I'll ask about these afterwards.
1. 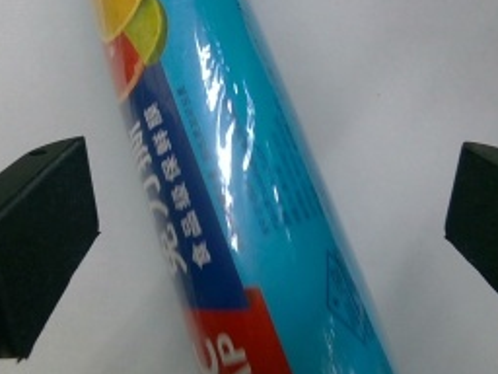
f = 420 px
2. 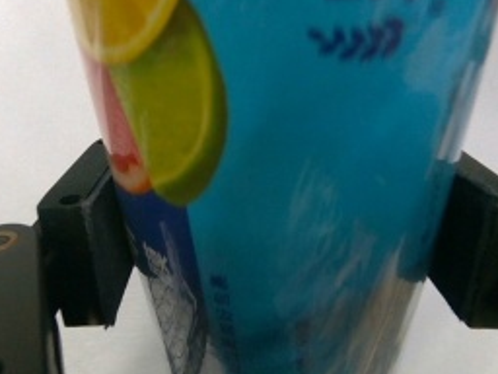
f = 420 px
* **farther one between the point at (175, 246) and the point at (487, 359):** The point at (487, 359)
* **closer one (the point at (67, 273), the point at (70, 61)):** The point at (67, 273)
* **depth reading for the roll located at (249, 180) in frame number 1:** 118 millimetres
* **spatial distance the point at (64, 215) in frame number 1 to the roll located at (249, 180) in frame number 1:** 51 millimetres
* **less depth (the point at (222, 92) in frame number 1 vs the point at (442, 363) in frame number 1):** The point at (222, 92) in frame number 1
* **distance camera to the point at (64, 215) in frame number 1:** 84 millimetres
